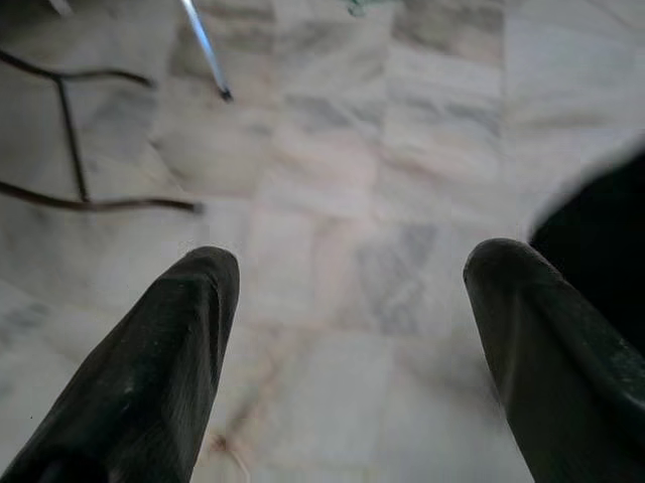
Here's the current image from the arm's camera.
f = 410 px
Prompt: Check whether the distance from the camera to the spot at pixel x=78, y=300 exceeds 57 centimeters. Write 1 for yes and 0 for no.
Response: 1

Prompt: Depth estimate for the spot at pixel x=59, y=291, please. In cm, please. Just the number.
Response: 83.6

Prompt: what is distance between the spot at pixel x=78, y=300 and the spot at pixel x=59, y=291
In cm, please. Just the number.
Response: 4.9

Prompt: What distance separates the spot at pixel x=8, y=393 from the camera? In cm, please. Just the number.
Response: 77.6

